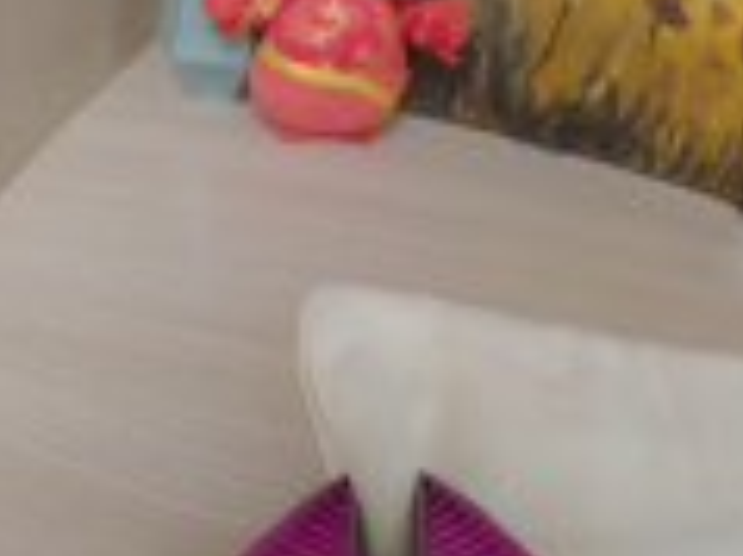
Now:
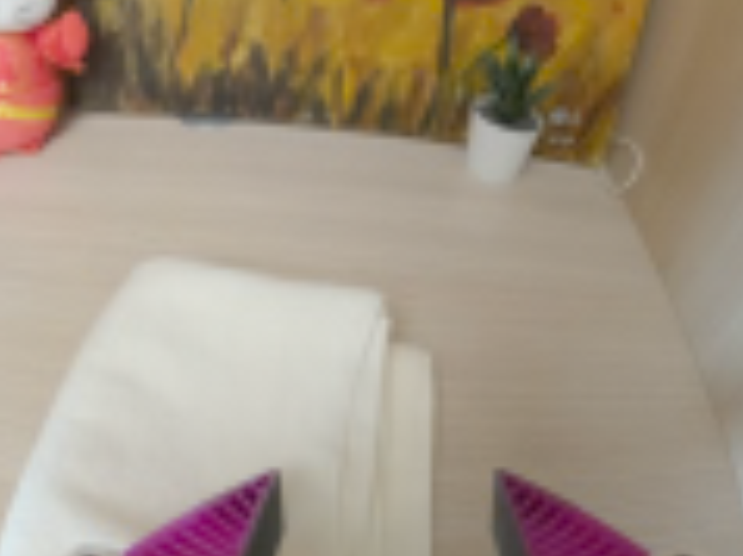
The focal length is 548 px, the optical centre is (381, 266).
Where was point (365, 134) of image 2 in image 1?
[675, 186]
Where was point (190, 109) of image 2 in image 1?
[532, 132]
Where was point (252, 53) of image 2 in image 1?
[609, 90]
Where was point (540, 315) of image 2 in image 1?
out of view
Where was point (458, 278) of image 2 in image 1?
out of view
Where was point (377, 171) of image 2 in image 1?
[705, 223]
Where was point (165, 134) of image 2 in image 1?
[512, 154]
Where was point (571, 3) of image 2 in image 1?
out of view
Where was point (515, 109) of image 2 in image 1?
out of view
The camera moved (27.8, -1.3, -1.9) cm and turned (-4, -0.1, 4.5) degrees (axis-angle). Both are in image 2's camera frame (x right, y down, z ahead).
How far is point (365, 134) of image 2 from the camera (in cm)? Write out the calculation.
In image 1: (675, 186)
Lens distortion: too large to triangulate
Depth ≈ 45.8 cm
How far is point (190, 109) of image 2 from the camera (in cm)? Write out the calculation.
In image 1: (532, 132)
Lens distortion: too large to triangulate
Depth ≈ 43.7 cm
